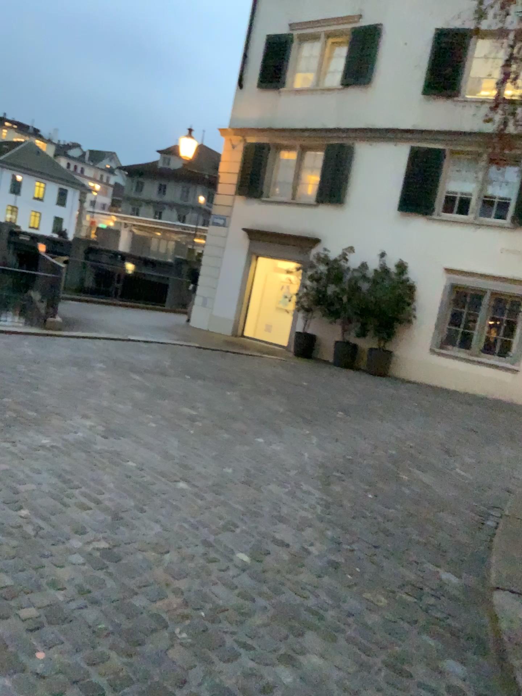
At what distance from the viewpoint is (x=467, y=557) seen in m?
3.53

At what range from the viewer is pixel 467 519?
429 centimetres

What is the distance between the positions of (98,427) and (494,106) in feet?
12.2

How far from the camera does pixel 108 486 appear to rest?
352 centimetres

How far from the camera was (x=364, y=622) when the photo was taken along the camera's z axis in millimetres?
2465

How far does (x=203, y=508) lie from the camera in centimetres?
345

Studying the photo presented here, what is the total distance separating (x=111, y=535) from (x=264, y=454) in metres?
2.19

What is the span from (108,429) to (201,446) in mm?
780

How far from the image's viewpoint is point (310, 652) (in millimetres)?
2178

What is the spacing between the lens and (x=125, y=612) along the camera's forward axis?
224 cm

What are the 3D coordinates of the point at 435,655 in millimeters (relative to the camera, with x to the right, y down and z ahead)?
(696, 1252, 2312)

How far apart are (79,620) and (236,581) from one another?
0.75 metres

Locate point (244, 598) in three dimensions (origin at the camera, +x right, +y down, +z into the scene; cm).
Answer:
(-7, 111, 249)

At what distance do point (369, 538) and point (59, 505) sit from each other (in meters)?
1.79

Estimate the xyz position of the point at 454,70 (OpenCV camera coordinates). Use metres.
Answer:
(1.06, -1.47, 3.17)

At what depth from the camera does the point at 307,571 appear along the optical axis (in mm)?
2865

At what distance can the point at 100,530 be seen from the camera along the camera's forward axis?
291cm
